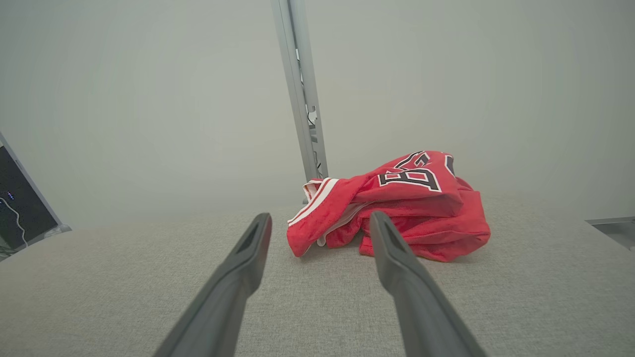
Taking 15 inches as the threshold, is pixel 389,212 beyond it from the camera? No.
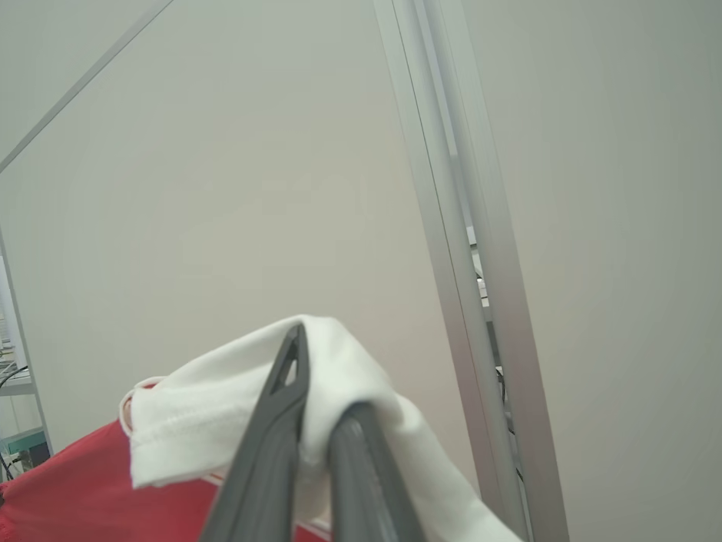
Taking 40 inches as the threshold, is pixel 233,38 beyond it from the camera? No.
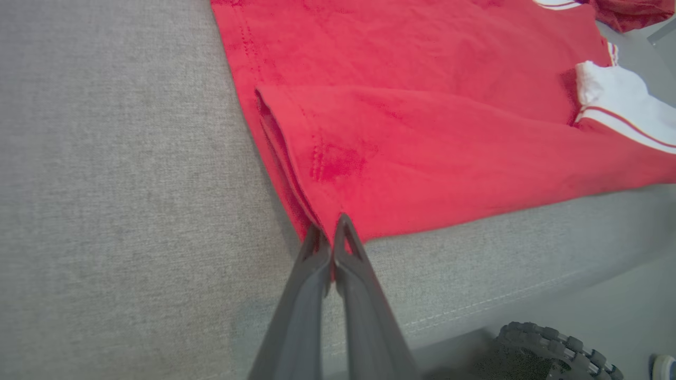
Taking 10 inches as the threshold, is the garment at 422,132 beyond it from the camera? No.
